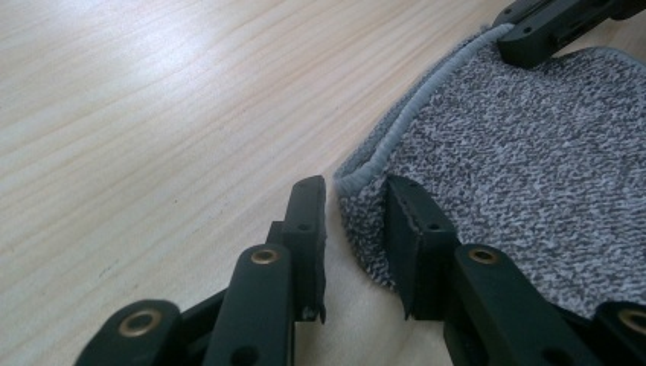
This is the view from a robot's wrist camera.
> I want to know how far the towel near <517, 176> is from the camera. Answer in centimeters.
Roughly 10.5 centimeters.
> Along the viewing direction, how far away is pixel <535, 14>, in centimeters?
About 15.0 centimeters.
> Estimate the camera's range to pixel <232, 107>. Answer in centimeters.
The camera is 14.1 centimeters from pixel <232, 107>.
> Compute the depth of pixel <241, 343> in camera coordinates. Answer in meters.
I'd say 0.049 meters.
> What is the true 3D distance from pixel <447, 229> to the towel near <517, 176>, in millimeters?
Around 50 millimeters, point to point.
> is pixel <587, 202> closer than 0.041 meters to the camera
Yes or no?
No.
